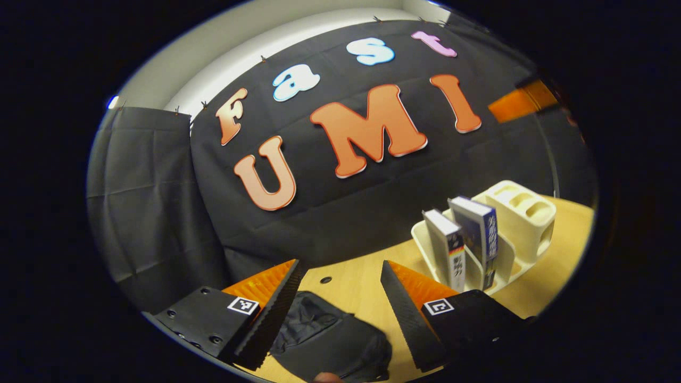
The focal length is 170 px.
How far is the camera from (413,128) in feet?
1.83

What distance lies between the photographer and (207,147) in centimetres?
80.1

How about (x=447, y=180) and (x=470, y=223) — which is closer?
(x=470, y=223)

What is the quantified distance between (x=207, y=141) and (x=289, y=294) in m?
1.15

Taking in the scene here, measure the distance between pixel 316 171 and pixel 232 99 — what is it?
0.75 metres

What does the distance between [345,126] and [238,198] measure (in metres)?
0.69

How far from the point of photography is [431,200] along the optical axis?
0.63 m

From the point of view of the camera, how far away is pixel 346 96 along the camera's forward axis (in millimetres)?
584

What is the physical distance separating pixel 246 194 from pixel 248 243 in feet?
1.05

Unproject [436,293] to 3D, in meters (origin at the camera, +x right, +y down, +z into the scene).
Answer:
(0.066, 0.075, 0.082)

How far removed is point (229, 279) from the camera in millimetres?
759

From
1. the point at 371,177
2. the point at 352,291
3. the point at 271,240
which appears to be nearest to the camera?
the point at 352,291

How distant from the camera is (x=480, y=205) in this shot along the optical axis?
253mm

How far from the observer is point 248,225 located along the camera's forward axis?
0.82 m

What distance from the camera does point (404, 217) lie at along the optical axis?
669 millimetres

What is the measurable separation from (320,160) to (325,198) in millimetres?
174

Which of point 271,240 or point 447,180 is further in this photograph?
point 271,240

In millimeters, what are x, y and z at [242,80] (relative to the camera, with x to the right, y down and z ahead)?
(-586, -795, 677)

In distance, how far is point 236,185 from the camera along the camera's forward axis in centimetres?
80.0

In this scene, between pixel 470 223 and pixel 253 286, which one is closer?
pixel 253 286

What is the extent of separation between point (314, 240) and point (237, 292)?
711 millimetres

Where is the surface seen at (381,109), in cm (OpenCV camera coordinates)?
(16.4, -37.4, 56.3)

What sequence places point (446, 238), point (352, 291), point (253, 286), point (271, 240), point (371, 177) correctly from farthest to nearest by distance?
point (271, 240)
point (371, 177)
point (352, 291)
point (446, 238)
point (253, 286)
